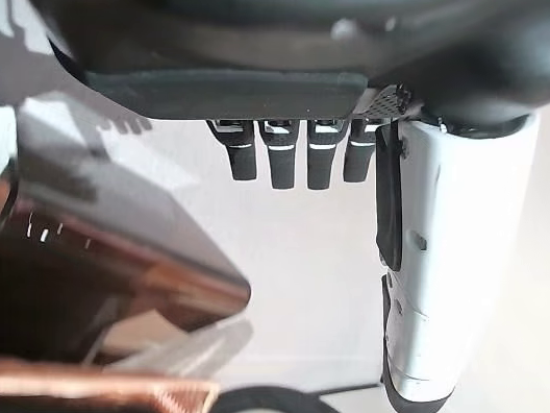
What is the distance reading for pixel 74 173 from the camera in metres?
0.565

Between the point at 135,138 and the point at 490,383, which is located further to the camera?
the point at 490,383

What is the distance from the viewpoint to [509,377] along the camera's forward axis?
122.7 centimetres

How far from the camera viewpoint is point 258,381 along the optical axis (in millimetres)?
1068

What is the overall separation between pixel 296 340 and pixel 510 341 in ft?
2.759

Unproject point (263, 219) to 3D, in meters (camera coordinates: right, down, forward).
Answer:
(-0.030, 0.035, 0.890)

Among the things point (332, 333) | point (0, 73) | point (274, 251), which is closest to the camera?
point (0, 73)

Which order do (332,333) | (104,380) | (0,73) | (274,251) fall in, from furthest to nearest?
(332,333)
(274,251)
(0,73)
(104,380)

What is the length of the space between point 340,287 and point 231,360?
50.2 cm

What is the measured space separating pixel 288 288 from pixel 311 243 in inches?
6.22

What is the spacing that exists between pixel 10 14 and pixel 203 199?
410mm

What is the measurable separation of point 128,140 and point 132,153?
2.5cm

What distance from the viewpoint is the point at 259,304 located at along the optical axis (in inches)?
38.26

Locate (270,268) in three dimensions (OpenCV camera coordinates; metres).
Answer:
(-0.012, 0.177, 0.962)

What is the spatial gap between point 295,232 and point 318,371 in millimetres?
677

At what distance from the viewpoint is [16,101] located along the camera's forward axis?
494 millimetres

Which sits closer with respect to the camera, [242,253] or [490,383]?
[242,253]

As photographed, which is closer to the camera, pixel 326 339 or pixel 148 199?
pixel 148 199

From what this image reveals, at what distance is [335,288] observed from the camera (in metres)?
1.248

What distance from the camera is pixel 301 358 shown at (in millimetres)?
1213

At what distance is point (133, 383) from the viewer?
320 mm

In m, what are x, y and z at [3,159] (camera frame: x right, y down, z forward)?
(-0.371, -0.065, 0.500)

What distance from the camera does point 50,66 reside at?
50.9cm
